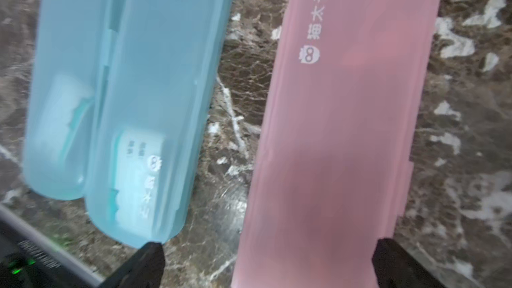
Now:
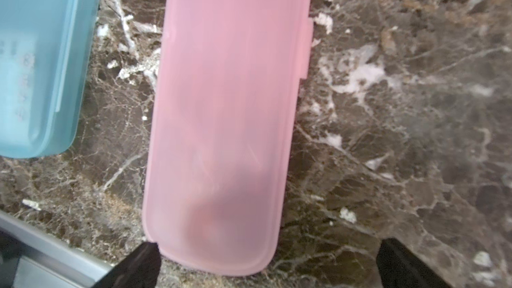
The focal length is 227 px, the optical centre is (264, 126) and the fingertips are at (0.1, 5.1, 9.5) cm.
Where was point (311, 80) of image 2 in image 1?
[435, 201]
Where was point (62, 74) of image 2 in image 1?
[183, 175]
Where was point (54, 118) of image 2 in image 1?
[174, 214]
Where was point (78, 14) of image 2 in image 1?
[198, 119]
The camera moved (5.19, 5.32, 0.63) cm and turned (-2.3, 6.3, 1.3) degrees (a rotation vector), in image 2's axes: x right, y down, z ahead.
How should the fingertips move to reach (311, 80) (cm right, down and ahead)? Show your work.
Same point in image 1: (435, 201)
Lens distortion: small
Corrected for the turn = (435, 201) rotated by (2.3, -6.3, -1.3) degrees = (398, 183)
Shift in y = 183 - 80 = 103 px
Pixels from centre = 183 - 126 = 57 px
Depth = (focal length * move down - pixels from centre * move ahead) / shift = (227 * 5.32 - 57 * 0.63) / 103 = (1207.64 - 35.91) / 103 = 1171.73 / 103 = 11.4 cm
Right of the camera ≈ 2.4 cm
Down from the camera ≈ -2.1 cm
Offset = (right, down, depth) - fingertips = (2.4, -2.1, 11.4) - (0.1, 5.1, 9.5) = (2.3, -7.2, 1.9) cm
Between the fingers? no
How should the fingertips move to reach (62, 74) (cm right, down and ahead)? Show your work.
Same point in image 1: (183, 175)
Lens distortion: small
Corrected for the turn = (183, 175) rotated by (2.3, -6.3, -1.3) degrees = (156, 170)
Shift in y = 170 - 74 = 96 px
Pixels from centre = 170 - 126 = 44 px
Depth = (focal length * move down - pixels from centre * move ahead) / shift = (227 * 5.32 - 44 * 0.63) / 96 = (1207.64 - 27.72) / 96 = 1179.92 / 96 = 12.3 cm
Right of the camera ≈ -11.0 cm
Down from the camera ≈ -2.6 cm
Offset = (right, down, depth) - fingertips = (-11.0, -2.6, 12.3) - (0.1, 5.1, 9.5) = (-11.1, -7.7, 2.8) cm
Between the fingers? no
